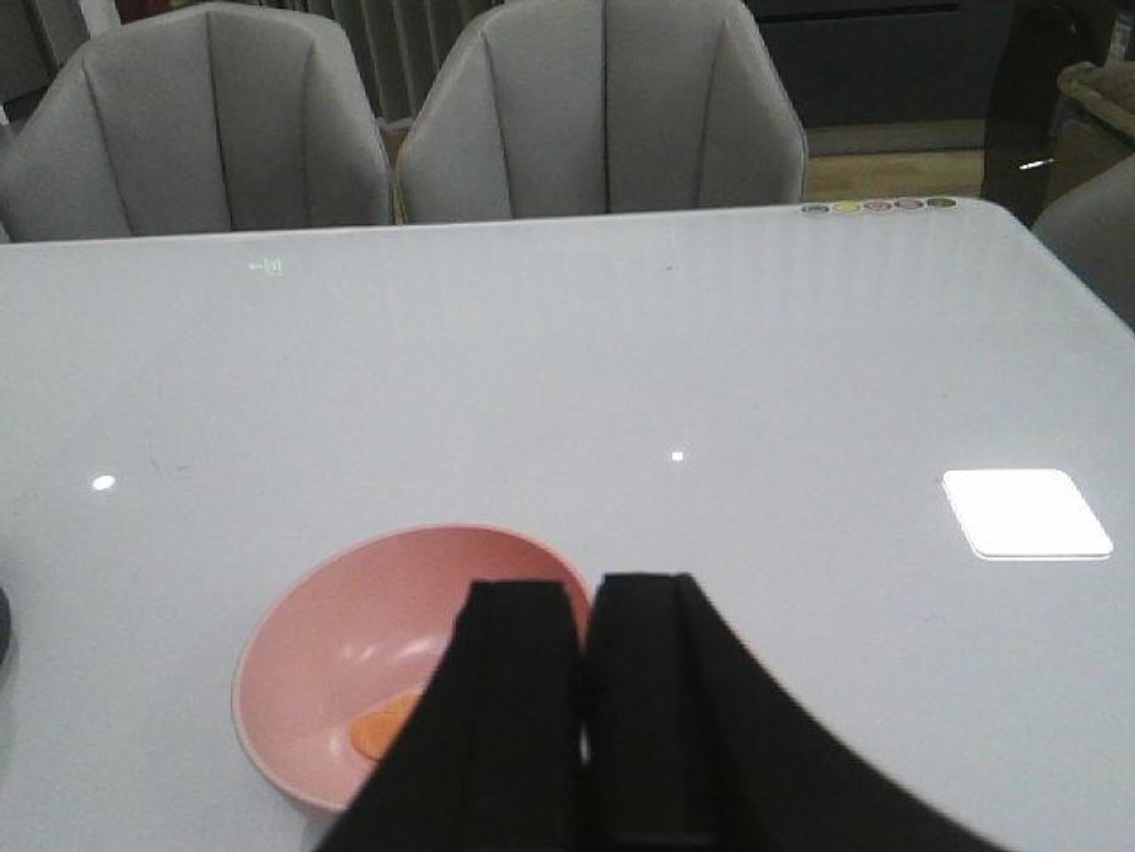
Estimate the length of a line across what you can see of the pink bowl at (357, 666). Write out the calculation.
True size ≈ 13.1 cm
Edges: (245, 750), (531, 540)
Apparent size = √((531 - 245)² + (750 - 540)²) = 355 px
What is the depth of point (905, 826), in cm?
7.0
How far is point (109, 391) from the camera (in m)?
0.63
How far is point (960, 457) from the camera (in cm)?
48.6
